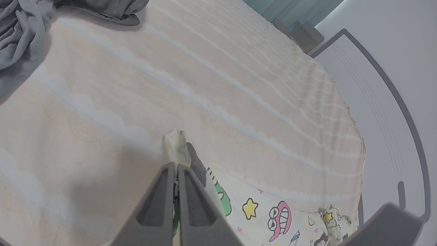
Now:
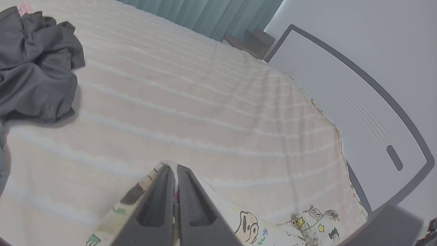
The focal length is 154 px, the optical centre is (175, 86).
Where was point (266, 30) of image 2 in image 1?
[317, 26]
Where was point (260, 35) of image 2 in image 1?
[310, 30]
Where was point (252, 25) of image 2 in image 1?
[304, 18]
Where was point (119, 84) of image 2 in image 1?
[184, 17]
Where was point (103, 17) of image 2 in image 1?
out of view
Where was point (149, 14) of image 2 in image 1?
out of view
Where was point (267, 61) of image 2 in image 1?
[312, 57]
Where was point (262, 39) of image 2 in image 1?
[311, 34]
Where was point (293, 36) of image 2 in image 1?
[344, 40]
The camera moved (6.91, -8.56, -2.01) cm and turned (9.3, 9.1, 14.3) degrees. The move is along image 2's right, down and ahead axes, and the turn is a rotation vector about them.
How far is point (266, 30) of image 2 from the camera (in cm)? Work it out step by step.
In image 1: (317, 26)
Lens distortion: too large to triangulate
Depth by eye ≈ 145.4 cm
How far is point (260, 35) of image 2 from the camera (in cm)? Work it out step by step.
In image 1: (310, 30)
Lens distortion: too large to triangulate
Depth by eye ≈ 142.0 cm
